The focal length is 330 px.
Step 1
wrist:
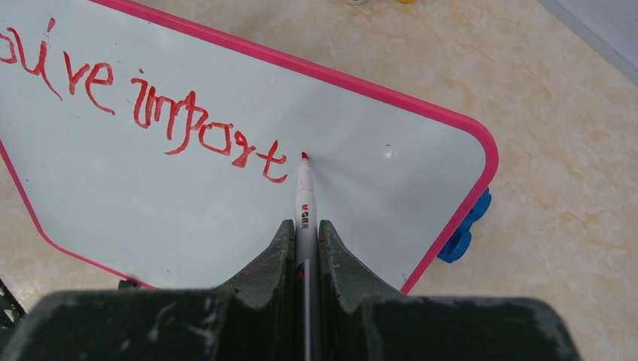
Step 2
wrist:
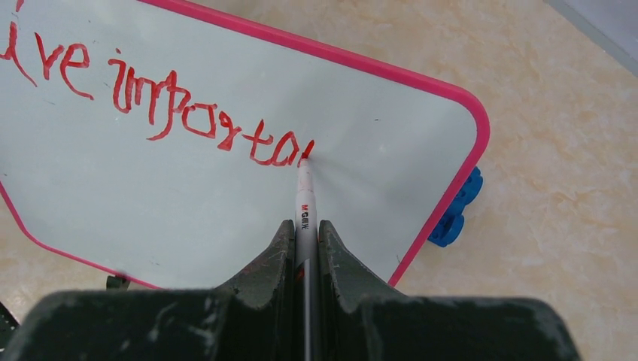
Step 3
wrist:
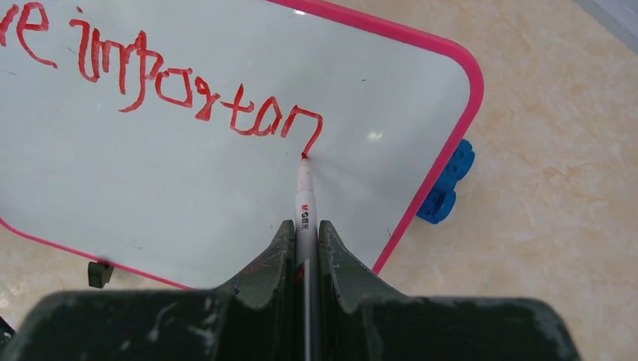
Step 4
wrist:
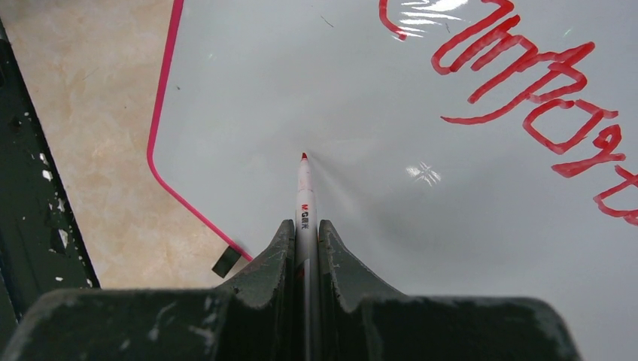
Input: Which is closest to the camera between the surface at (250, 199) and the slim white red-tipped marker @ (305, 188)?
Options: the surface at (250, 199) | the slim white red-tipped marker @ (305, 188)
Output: the slim white red-tipped marker @ (305, 188)
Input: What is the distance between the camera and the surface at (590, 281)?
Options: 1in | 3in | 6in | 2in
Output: 6in
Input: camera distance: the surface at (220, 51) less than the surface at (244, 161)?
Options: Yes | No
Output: Yes
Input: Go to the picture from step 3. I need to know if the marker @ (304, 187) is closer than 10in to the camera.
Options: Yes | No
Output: Yes
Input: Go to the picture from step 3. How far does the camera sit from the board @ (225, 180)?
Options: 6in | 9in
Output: 9in
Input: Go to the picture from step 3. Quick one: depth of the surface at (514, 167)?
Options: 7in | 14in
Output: 14in
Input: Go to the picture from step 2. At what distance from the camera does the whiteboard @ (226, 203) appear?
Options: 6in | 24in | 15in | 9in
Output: 9in
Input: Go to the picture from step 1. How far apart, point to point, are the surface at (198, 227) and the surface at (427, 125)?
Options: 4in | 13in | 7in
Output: 7in
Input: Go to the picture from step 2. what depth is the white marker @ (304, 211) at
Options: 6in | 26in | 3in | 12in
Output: 6in
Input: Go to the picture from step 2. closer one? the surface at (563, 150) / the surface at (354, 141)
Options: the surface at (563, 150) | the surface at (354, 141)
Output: the surface at (354, 141)
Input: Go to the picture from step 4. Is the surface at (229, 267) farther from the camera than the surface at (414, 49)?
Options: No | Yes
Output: Yes
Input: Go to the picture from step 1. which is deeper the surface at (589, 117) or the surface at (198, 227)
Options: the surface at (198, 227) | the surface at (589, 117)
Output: the surface at (589, 117)
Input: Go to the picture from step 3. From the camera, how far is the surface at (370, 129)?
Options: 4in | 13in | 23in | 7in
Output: 7in
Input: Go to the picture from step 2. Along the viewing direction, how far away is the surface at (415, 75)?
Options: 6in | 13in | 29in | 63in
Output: 6in
